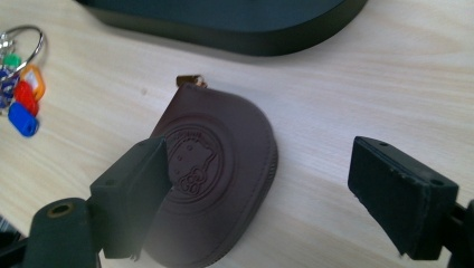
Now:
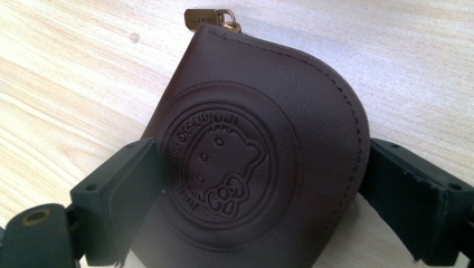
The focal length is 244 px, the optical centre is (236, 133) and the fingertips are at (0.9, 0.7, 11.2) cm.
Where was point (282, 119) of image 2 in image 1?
[226, 132]
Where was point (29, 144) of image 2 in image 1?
[57, 164]
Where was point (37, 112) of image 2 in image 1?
[68, 141]
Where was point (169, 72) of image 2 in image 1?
[163, 112]
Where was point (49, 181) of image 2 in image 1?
[67, 191]
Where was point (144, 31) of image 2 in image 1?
[150, 88]
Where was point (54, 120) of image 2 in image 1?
[79, 146]
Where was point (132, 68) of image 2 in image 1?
[139, 110]
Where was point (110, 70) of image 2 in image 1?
[124, 112]
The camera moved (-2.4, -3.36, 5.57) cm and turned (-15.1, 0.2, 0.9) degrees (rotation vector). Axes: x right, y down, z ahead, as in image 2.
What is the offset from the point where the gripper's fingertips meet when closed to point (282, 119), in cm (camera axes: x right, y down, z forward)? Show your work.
In image 1: (226, 132)
Lens distortion: small
Corrected for the turn = (226, 132) rotated by (15.1, -0.2, -0.9) degrees = (224, 66)
Shift in x = 224 - 282 = -58 px
Pixels from centre = 224 - 236 = -12 px
Depth = (focal length × move right - pixels from centre × move ahead) / shift = (244 × (-2.4) - (-12) × 5.57) / (-58) = (-585.6 - (-66.84)) / (-58) = -518.76 / (-58) = 8.9 cm
Right of the camera = (x - centre x) × depth / focal length = (282 - 236) × 8.9 / 244 = 1.7 cm
Down from the camera = (y - centre y) × depth / focal length = (119 - 133) × 8.9 / 244 = -0.5 cm
From the fingertips = (right, down, depth) - fingertips = (1.7, -0.5, 8.9) - (0.9, 0.7, 11.2) = (0.8, -1.2, -2.3) cm
Between the fingers? no
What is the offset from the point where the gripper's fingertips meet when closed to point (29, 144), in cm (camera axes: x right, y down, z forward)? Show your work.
In image 1: (57, 164)
Lens distortion: small
Corrected for the turn = (57, 164) rotated by (15.1, -0.2, -0.9) degrees = (56, 102)
Shift in y = 102 - 144 = -42 px
Pixels from centre = 102 - 133 = -31 px
Depth = (focal length × move down - pixels from centre × move ahead) / shift = (244 × (-3.36) - (-31) × 5.57) / (-42) = (-819.84 - (-172.67)) / (-42) = -647.17 / (-42) = 15.4 cm
Right of the camera = (x - centre x) × depth / focal length = (29 - 236) × 15.4 / 244 = -13.1 cm
Down from the camera = (y - centre y) × depth / focal length = (144 - 133) × 15.4 / 244 = 0.7 cm
From the fingertips = (right, down, depth) - fingertips = (-13.1, 0.7, 15.4) - (0.9, 0.7, 11.2) = (-14.0, 0.0, 4.2) cm
Between the fingers? no
